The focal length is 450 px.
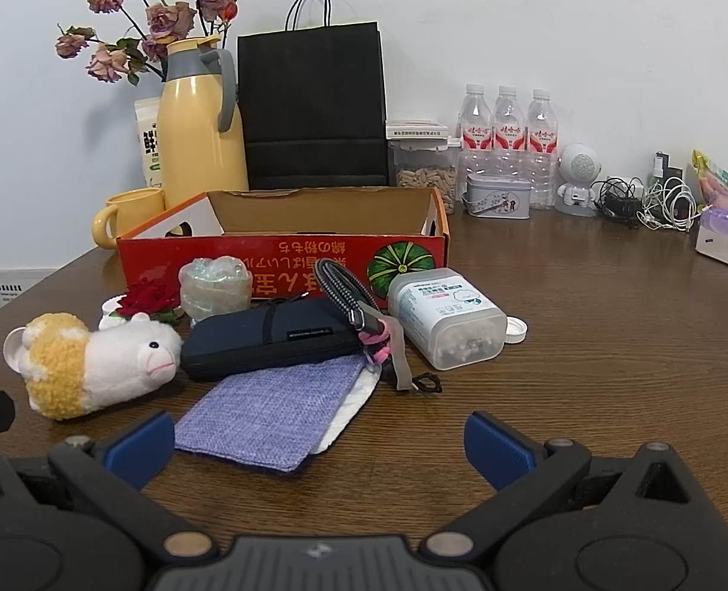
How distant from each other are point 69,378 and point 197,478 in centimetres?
10.9

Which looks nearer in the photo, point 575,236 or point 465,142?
point 575,236

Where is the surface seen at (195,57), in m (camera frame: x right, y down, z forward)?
(-0.243, -0.361, 0.565)

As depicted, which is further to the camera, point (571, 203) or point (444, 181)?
point (571, 203)

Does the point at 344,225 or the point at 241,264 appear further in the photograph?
the point at 344,225

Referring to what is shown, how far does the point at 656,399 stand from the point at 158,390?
36.4 cm

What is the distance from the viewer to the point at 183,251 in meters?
0.40

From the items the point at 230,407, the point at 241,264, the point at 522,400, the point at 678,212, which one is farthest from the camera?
the point at 678,212

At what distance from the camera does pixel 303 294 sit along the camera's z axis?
1.321 feet

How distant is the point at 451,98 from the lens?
2.522 ft

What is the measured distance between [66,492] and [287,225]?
567 mm

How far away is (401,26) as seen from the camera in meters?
0.72

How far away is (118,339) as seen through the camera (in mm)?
265

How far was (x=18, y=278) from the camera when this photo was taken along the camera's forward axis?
1039mm

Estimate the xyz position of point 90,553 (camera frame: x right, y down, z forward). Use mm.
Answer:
(-36, 35, 44)

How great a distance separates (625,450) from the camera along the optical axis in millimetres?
228

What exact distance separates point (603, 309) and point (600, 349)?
8.3 cm

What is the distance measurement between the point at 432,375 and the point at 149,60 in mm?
762

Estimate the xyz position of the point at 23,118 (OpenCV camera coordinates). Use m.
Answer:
(-0.874, -0.480, 0.845)

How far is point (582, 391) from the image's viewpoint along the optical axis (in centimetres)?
28.5

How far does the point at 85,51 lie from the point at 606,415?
1.15 metres

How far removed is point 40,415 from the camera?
0.25 metres

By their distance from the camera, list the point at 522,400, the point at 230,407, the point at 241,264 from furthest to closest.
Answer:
the point at 241,264 > the point at 522,400 > the point at 230,407
